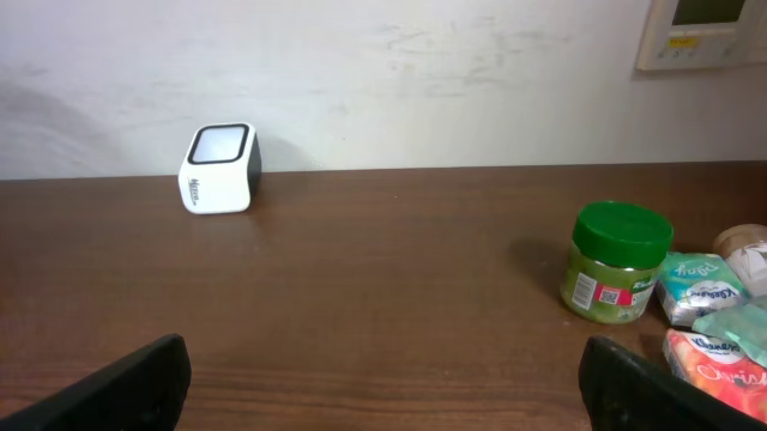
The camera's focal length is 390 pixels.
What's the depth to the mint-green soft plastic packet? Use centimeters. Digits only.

26.9

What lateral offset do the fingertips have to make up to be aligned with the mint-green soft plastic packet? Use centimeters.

right by 24.8

